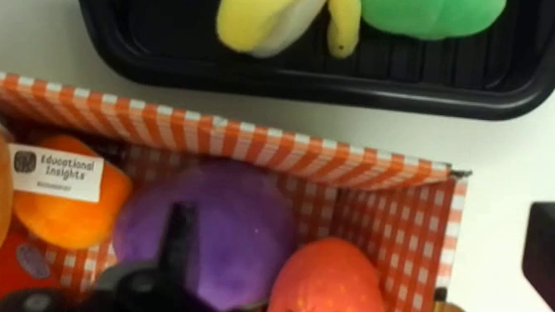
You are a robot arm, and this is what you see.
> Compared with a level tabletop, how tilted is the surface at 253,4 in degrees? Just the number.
10
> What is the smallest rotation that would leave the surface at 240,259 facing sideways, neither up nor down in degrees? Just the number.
72
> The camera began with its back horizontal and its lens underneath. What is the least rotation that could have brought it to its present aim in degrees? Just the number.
5
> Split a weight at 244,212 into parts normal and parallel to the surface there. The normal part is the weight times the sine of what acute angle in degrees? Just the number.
55
